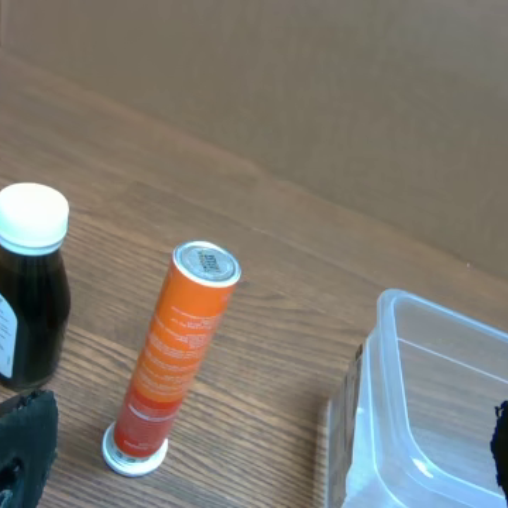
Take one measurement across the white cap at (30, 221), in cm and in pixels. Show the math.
Physical span ≈ 3.4 cm
Edge pixels: (27, 255), (34, 183)
Span in pixels = sqrt((34 - 27)^2 + (255 - 183)^2) = 72 px
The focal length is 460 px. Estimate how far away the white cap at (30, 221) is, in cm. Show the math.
Depth = focal length * physical span / span in pixels = 460 * 3.4 / 72 = 21.7 cm
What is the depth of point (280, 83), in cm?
55.6
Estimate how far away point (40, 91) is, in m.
0.545
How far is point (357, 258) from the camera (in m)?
0.520
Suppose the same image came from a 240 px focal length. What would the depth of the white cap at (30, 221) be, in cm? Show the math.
Depth = focal length * physical span / span in pixels = 240 * 3.4 / 72 = 11.3 cm
